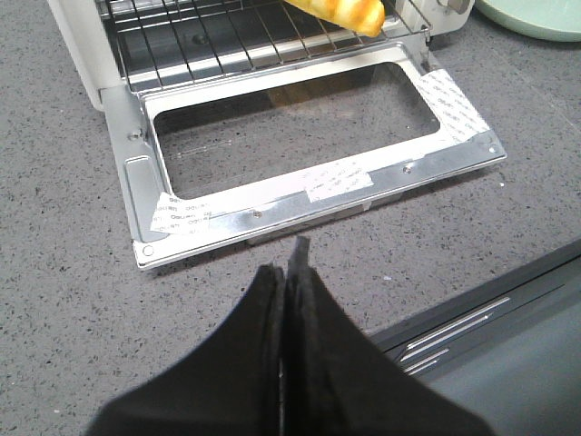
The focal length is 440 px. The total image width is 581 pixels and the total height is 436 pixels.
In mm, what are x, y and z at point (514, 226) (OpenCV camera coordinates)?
(175, 23, 351)

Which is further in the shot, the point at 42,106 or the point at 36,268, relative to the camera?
the point at 42,106

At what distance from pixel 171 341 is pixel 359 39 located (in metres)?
0.300

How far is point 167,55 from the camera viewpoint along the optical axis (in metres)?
0.384

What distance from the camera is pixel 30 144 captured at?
0.377 meters

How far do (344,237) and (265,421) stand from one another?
0.928 ft

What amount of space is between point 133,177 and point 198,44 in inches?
5.76

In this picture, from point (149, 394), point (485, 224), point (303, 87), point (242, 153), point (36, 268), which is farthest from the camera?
point (303, 87)

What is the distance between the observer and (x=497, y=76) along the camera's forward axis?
450 mm

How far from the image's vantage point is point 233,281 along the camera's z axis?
0.317 meters

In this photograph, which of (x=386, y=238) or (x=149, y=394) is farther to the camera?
(x=386, y=238)

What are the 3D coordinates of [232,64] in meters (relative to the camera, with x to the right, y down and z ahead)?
(-0.050, -0.114, 0.384)

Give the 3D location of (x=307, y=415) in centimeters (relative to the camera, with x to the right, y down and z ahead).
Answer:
(0.3, 3.5, 7.2)

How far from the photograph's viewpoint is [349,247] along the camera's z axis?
33.5 centimetres

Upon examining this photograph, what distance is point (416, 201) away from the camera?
361 mm

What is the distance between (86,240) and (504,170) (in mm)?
341

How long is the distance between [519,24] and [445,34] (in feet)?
0.243

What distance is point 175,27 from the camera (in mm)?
407

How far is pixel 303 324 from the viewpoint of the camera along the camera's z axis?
89mm

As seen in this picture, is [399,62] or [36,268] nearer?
[36,268]

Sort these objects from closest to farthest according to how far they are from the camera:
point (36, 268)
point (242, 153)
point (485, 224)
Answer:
point (36, 268) → point (485, 224) → point (242, 153)

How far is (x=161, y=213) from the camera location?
301mm

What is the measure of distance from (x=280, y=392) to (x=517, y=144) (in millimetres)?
381
